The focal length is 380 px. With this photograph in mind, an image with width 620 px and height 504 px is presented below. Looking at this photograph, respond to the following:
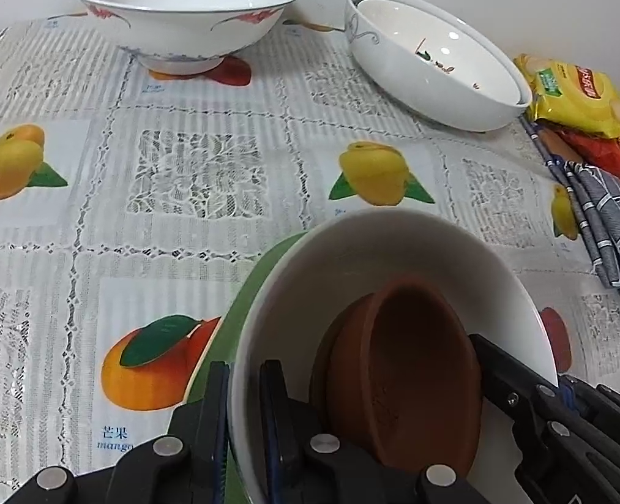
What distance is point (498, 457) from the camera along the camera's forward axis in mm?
118

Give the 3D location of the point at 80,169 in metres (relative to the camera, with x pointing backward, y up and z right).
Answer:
(-0.193, 0.052, -0.136)

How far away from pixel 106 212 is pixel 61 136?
76mm

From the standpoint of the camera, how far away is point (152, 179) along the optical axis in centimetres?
20.4

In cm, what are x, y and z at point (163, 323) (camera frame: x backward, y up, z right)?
(-16.7, -3.4, -6.9)

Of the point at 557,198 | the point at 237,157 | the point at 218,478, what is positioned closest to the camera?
the point at 218,478

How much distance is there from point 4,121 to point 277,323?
252mm

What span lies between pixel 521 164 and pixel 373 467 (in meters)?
0.378

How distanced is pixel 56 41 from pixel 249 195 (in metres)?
0.255

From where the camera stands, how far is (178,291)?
177 mm

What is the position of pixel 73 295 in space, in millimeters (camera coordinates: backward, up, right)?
(-158, -20, -116)

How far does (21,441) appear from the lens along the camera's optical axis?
11.7cm

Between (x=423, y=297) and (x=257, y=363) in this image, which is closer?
(x=257, y=363)

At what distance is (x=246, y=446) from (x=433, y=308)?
79mm

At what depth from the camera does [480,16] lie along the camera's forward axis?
37.7 cm

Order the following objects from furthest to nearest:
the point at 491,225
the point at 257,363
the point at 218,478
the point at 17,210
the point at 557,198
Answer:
the point at 557,198, the point at 491,225, the point at 17,210, the point at 257,363, the point at 218,478

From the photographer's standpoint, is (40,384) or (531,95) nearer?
(40,384)

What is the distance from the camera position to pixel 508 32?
397 millimetres

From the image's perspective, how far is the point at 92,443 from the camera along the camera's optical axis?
0.130 metres

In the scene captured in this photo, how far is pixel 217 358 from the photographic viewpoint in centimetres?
12.8

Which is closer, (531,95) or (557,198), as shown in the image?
(531,95)

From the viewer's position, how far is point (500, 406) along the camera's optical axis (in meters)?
0.118

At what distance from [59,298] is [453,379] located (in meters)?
0.181
